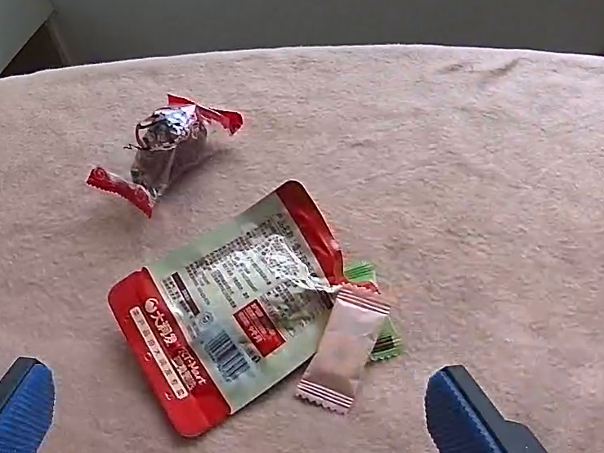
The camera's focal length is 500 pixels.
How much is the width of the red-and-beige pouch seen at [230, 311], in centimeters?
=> 9.7cm
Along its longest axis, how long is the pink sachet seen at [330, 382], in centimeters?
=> 5.0cm
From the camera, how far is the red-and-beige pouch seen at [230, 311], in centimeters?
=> 20.0cm
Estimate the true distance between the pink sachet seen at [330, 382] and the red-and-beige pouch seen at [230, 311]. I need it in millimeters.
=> 49mm
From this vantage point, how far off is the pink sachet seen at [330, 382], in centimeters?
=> 18.3cm
